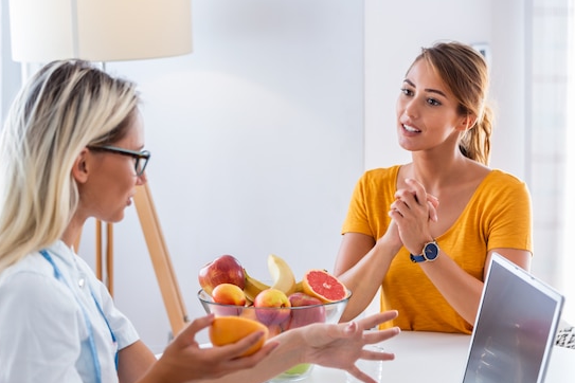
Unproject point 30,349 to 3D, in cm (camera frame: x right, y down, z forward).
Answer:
(-32, 19, 112)

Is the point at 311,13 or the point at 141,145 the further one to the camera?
the point at 311,13

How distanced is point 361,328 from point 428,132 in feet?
2.94

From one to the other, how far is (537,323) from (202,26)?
2.19 m

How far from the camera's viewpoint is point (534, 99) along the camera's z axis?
3.39 meters

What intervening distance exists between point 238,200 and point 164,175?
0.29m

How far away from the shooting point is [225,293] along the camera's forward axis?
1.54 m

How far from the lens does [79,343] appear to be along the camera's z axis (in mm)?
1207

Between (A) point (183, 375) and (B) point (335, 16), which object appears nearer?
(A) point (183, 375)

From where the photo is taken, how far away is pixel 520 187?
6.86ft

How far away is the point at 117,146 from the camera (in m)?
1.28

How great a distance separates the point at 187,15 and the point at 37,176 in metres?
1.73

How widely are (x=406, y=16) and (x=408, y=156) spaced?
0.46 meters

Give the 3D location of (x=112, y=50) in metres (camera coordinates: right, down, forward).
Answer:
(-0.51, -0.41, 2.65)

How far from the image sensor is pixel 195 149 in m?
3.28

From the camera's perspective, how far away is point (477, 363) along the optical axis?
4.78 feet

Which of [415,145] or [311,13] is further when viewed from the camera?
[311,13]

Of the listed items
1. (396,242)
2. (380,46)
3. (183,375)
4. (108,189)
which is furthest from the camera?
(380,46)

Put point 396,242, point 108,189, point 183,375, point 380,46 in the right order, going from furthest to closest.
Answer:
point 380,46 > point 396,242 > point 108,189 > point 183,375

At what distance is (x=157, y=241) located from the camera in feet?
9.95

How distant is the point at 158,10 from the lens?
8.88 feet

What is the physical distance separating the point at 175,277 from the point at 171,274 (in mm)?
31

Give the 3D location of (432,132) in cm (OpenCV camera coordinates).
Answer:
(34, -14, 213)
